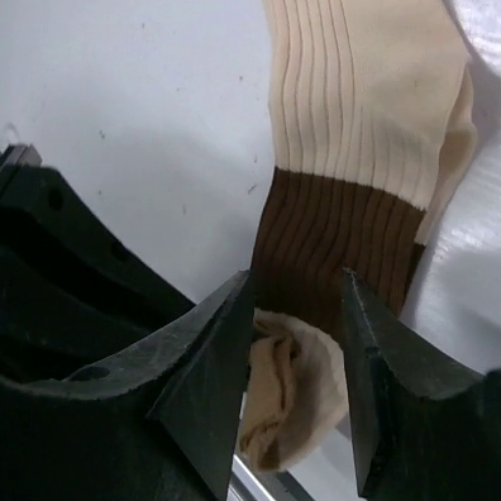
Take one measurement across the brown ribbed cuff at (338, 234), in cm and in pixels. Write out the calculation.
Real size ≈ 5.9 cm
Endpoints: (318, 327), (349, 184)
Size in pixels = √((349 − 318)² + (327 − 184)²) = 146 px
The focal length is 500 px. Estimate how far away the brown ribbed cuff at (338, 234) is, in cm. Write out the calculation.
Depth = focal length × real size / size in pixels = 500 × 5.9 / 146 = 20.2 cm
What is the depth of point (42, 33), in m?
0.42
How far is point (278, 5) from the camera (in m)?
0.22
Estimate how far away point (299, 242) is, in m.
0.21
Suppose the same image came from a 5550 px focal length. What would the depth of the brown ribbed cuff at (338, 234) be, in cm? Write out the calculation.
Depth = focal length × real size / size in pixels = 5550 × 5.9 / 146 = 224.3 cm
